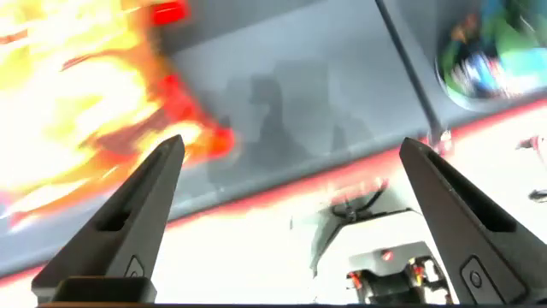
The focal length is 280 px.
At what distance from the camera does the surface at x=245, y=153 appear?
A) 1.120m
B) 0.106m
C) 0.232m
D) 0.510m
C
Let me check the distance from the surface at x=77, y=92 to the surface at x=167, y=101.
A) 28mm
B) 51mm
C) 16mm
B
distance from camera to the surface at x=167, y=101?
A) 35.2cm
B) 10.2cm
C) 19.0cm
C
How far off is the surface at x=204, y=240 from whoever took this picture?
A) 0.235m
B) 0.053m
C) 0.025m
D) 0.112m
A
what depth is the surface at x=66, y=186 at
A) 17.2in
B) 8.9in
B
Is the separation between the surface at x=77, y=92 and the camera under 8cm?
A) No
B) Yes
A
